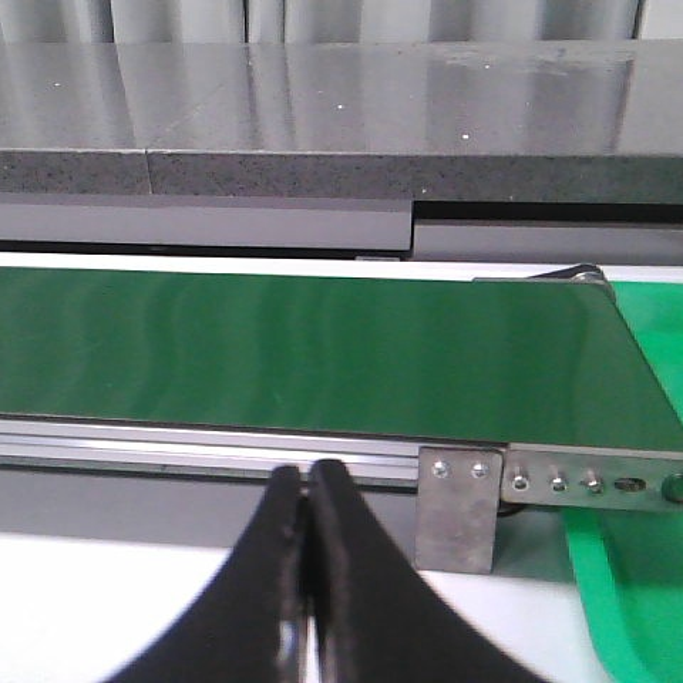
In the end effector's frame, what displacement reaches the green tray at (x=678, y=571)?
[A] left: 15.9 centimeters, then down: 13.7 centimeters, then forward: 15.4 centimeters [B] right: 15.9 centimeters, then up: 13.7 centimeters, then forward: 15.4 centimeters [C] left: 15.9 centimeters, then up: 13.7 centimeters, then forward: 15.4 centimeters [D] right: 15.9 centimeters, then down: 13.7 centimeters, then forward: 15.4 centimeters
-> [D] right: 15.9 centimeters, then down: 13.7 centimeters, then forward: 15.4 centimeters
